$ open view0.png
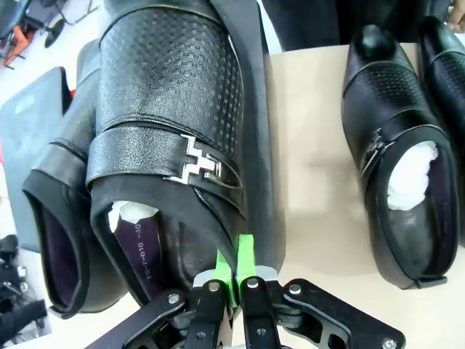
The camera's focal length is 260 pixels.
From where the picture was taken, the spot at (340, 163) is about 26.4 cm away.
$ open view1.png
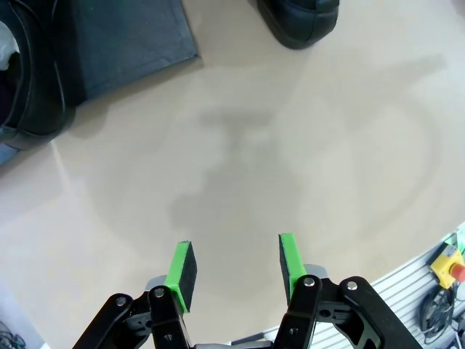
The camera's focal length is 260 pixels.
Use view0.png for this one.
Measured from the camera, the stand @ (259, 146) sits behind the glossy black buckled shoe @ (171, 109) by 7.8 cm.
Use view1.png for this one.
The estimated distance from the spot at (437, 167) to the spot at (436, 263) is 28.8 cm.
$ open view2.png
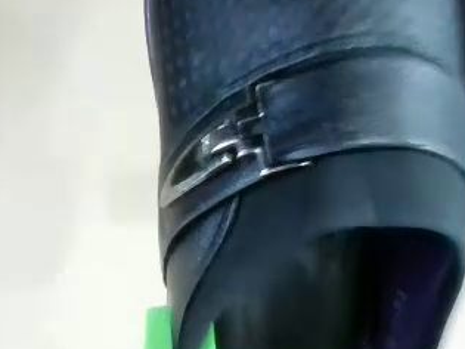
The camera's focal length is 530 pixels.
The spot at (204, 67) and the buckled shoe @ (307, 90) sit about 2.8 cm from each other.
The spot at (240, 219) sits 11.4 cm from the camera.
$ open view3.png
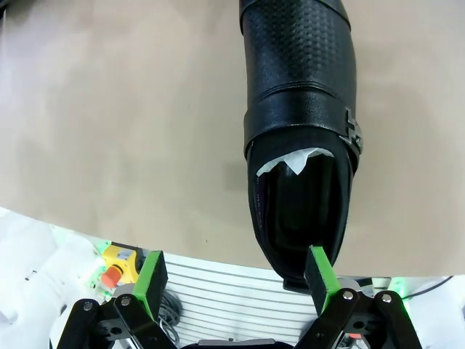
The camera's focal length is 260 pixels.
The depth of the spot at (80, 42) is 24.0 cm.
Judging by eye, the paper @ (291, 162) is 13.5 cm from the camera.
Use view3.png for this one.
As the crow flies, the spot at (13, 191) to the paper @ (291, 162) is 53.5 cm.
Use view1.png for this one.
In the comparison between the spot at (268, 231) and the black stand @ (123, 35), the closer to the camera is the black stand @ (123, 35).
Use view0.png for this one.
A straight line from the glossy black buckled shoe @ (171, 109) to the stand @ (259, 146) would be 9.3 cm long.
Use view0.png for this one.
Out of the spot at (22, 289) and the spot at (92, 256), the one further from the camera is the spot at (22, 289).
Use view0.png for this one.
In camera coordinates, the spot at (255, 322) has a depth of 8.8 cm.
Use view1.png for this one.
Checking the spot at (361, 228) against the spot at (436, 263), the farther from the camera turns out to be the spot at (436, 263).
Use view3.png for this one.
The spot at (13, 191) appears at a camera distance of 39.6 cm.
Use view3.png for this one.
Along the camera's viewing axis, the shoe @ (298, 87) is 14.0 cm out.
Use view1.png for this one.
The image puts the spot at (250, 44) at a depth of 28.6 cm.
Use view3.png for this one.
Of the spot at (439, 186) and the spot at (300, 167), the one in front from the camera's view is the spot at (300, 167).
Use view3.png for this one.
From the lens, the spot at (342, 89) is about 14.9 cm away.
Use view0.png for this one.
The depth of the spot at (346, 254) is 25.3 cm.
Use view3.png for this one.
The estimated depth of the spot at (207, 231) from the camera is 29.5 cm.
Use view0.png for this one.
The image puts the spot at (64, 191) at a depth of 15.3 cm.
